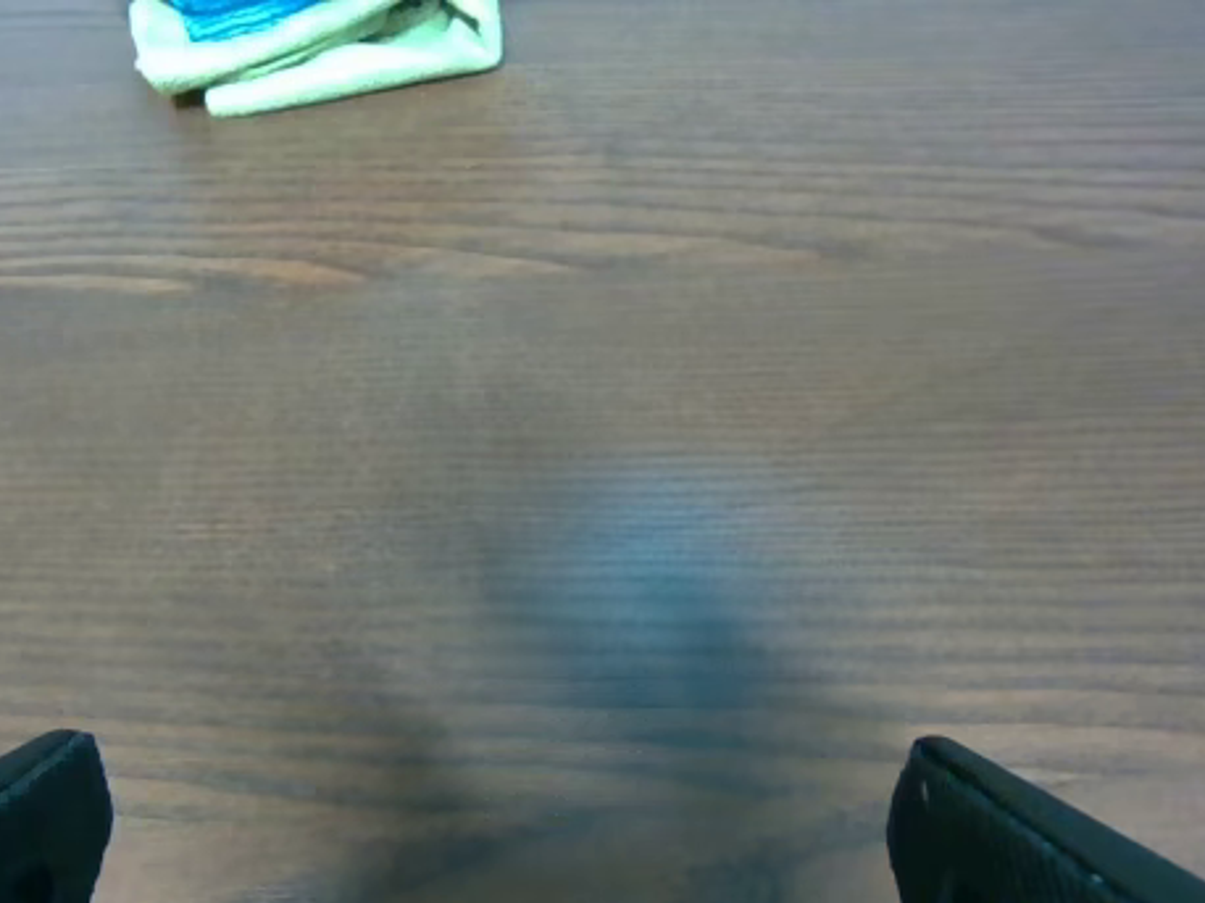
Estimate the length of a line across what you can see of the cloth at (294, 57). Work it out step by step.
Real span ≈ 15.1 cm
Opposite edges: (138, 57), (501, 57)
Span in pixels = 501 - 138 = 363 px
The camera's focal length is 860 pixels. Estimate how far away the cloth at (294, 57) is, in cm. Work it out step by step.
Distance = focal length × real span / span in pixels = 860 × 15.1 / 363 = 35.8 cm
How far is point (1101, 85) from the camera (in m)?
0.361
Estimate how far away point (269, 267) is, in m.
0.309
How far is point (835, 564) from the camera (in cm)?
23.2
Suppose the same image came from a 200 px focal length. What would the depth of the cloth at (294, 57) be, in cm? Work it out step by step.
Distance = focal length × real span / span in pixels = 200 × 15.1 / 363 = 8.3 cm
